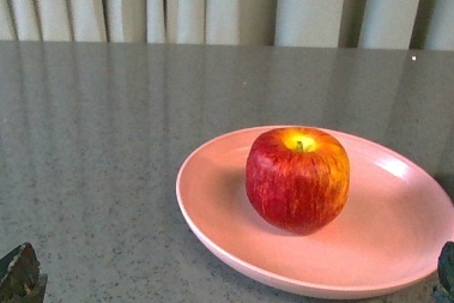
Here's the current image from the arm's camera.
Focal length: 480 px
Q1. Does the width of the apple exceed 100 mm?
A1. No

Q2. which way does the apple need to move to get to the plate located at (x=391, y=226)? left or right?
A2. right

